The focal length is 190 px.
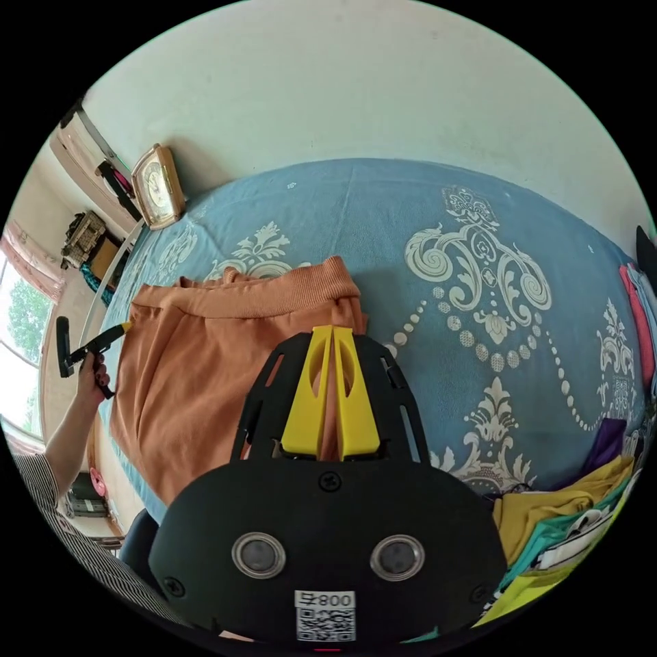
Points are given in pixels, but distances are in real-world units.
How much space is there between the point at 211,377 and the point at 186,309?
145 mm

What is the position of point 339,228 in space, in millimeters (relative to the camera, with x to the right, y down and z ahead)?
(14, -181, 302)

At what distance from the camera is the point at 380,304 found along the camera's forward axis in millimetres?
241

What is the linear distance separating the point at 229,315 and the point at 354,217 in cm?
26.5

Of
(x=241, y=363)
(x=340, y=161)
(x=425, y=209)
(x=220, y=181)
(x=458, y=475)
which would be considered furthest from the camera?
(x=220, y=181)

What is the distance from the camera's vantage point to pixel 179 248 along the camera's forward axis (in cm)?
46.6

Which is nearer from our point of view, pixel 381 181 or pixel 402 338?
pixel 402 338

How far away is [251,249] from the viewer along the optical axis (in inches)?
13.51

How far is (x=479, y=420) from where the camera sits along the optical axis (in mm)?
163

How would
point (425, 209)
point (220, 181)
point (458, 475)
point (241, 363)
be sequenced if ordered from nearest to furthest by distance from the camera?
point (458, 475)
point (241, 363)
point (425, 209)
point (220, 181)

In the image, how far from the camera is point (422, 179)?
30.4 centimetres

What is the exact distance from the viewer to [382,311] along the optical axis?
0.778 feet

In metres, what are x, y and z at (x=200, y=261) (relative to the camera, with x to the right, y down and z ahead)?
(-0.324, -0.181, 0.391)

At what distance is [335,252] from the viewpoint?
0.938 feet

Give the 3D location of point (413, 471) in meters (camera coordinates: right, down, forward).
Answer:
(0.025, 0.041, 0.046)

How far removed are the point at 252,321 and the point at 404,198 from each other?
1.140ft

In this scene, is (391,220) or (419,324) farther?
(391,220)

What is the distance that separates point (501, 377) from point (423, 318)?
0.124 meters

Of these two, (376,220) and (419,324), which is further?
(376,220)

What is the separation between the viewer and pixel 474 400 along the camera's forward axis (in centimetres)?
17.2

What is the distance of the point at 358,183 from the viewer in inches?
13.19

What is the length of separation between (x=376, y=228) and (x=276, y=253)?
0.179 metres

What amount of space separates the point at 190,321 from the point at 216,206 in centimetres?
46.3
